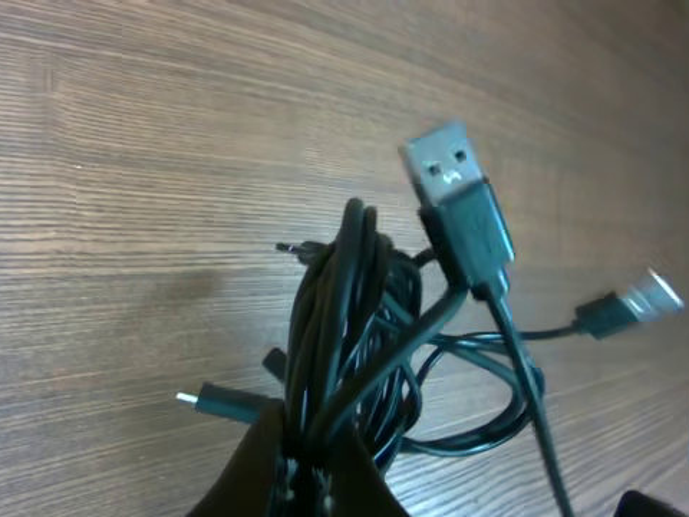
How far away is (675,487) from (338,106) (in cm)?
65.8

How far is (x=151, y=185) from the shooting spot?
22.5cm

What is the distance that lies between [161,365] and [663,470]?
2.130 feet

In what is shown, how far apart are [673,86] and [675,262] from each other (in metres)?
0.252

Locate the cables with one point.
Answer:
(350, 323)

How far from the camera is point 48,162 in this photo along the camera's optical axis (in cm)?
19.7

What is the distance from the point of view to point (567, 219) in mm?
485

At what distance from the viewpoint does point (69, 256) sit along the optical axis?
0.657 ft

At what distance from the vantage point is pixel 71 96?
0.204 m

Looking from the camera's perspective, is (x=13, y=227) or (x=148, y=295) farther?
(x=148, y=295)

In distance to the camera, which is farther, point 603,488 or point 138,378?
point 603,488

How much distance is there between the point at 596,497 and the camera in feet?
1.619

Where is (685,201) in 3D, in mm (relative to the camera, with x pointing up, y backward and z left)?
(81, -698, -483)

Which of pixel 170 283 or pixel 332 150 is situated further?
pixel 332 150

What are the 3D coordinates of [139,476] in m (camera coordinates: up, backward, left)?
(-0.104, -0.214, 0.098)

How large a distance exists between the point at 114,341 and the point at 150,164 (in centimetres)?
8.8

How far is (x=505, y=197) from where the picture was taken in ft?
1.373

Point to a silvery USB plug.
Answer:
(450,158)

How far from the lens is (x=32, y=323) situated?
7.46 inches
